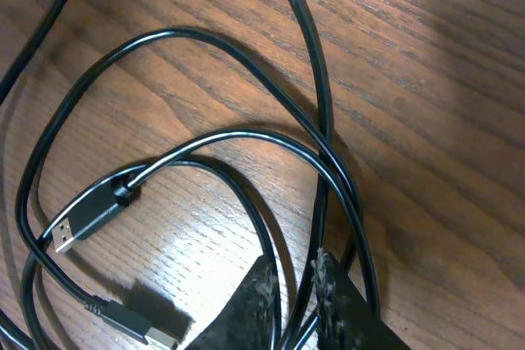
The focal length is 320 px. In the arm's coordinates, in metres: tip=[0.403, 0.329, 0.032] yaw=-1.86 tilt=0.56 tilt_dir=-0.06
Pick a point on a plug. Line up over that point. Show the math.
Plug: at (109, 198)
Where the gripper would land: (299, 268)
Error right in the picture ≈ -0.082 m
Error up in the picture ≈ 0.028 m
Picture right, in the arm's axes = (cos(yaw), sin(yaw)) = (cos(-1.86), sin(-1.86)) = (-0.285, -0.958)
Picture up, in the arm's axes = (-sin(yaw), cos(yaw)) = (0.958, -0.285)
Move = error right × picture right + error up × picture up = -0.082 × (-0.285, -0.958) + 0.028 × (0.958, -0.285) = (0.050, 0.071) m
New position = tip + move = (0.403, 0.329) + (0.050, 0.071) = (0.453, 0.400) m
Length of the move = √(0.050² + 0.071²) = 0.087 m
Lined up before the move (within 0.02 m)? 0.087 ≥ 0.02, so no
